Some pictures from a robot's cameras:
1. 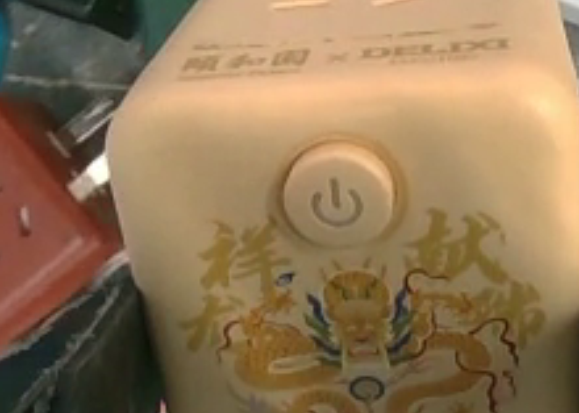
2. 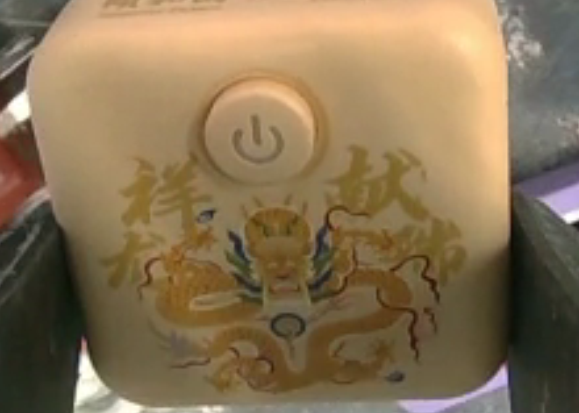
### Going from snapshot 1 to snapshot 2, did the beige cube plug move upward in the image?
Yes.

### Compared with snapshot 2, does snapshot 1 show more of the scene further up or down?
Up.

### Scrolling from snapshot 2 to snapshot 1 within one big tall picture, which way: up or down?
Up.

